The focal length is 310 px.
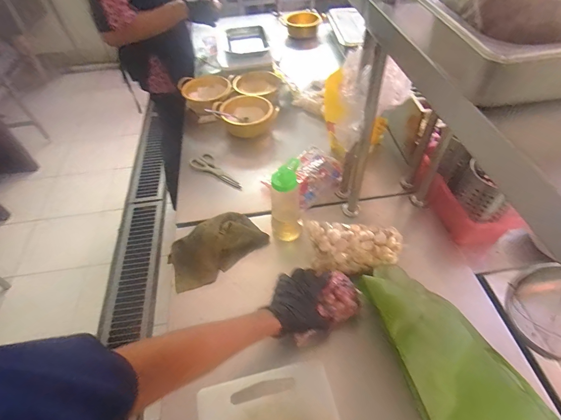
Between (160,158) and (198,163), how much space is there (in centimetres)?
138.6

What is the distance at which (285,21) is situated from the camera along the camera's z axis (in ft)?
5.028

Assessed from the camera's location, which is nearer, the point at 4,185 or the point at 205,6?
the point at 205,6

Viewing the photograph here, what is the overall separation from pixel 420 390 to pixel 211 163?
799 millimetres

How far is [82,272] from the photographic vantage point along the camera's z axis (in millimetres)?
1712

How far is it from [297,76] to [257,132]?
1.336 feet

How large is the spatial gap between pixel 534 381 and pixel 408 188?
50.5 cm

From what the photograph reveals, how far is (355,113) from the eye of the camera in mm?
638

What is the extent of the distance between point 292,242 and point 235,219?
162 mm

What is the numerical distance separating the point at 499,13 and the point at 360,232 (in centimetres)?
50.8

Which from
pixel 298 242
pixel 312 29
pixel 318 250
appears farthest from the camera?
pixel 312 29

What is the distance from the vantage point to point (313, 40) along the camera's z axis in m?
1.589

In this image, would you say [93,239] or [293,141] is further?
[93,239]

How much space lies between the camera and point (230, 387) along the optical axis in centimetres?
59.2

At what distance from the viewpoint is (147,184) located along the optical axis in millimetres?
2103

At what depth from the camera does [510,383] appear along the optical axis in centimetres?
56.5

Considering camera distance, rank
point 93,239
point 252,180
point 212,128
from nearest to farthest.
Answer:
point 252,180, point 212,128, point 93,239

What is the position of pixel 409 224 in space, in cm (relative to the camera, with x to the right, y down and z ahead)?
(37.2, 4.1, 90.3)

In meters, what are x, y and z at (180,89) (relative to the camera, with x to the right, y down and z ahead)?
(-0.372, -0.448, 1.169)

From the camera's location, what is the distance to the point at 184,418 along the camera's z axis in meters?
0.579

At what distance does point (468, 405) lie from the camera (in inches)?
21.44

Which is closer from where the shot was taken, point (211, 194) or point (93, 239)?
point (211, 194)

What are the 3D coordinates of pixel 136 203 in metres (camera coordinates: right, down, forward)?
(-0.914, -0.039, 1.991)
